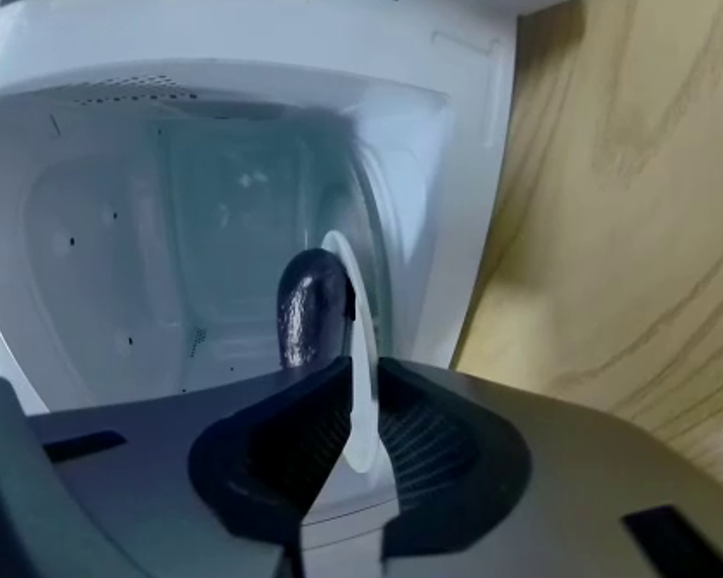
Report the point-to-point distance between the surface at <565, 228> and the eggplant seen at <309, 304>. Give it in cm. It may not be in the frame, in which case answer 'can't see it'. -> ~12.8 cm
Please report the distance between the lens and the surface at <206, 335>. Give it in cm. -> ~33.1 cm
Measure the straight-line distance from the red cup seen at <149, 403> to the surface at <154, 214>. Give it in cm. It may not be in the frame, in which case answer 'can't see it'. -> can't see it
